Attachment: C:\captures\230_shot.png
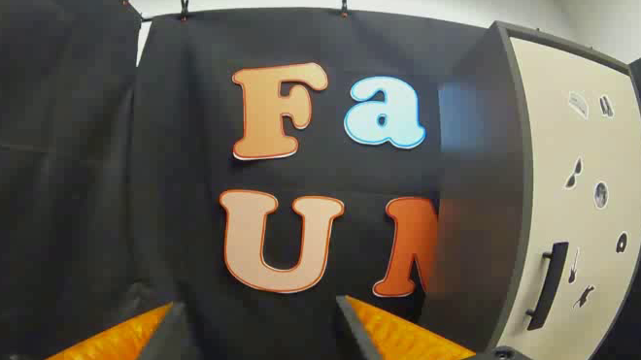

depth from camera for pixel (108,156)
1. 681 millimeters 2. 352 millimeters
1

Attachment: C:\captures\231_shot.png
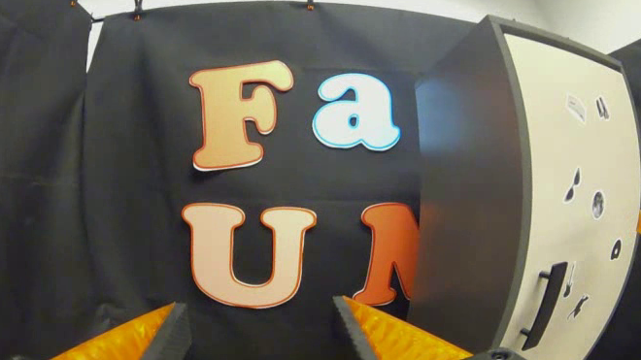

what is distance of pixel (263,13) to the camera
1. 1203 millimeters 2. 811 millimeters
2

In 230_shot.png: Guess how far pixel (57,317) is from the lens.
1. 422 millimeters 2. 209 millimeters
1

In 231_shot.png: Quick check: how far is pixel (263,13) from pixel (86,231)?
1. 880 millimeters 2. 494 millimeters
1

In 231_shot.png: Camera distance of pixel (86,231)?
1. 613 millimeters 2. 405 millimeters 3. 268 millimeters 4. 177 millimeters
1

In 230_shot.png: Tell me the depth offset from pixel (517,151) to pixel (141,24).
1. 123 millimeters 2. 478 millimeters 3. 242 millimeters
2

